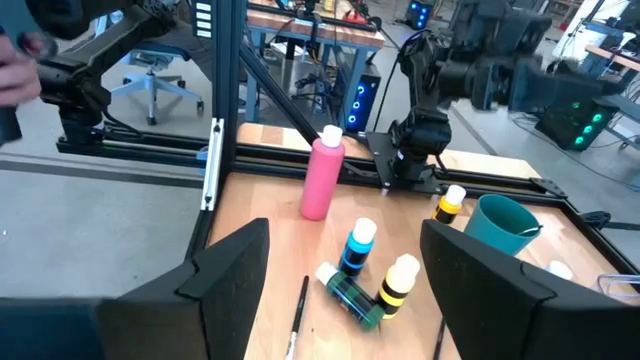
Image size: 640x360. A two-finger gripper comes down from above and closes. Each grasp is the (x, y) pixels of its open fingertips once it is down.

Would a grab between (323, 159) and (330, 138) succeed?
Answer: Yes

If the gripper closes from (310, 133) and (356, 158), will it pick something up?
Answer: Yes

